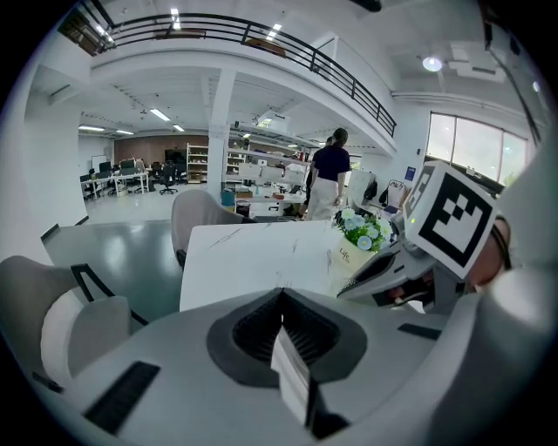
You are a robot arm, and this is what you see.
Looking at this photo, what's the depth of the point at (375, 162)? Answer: Approx. 3.97 m
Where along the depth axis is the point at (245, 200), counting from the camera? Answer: Approx. 2.10 m
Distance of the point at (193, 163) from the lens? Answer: Approx. 4.82 m
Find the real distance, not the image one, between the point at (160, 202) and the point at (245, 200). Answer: Approx. 2.87 m
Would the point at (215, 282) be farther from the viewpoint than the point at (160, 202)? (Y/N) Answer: N
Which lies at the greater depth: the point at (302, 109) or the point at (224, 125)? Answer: The point at (302, 109)
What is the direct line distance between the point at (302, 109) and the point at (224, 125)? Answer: Approx. 2.14 m
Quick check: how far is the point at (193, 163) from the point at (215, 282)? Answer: Approx. 6.36 m
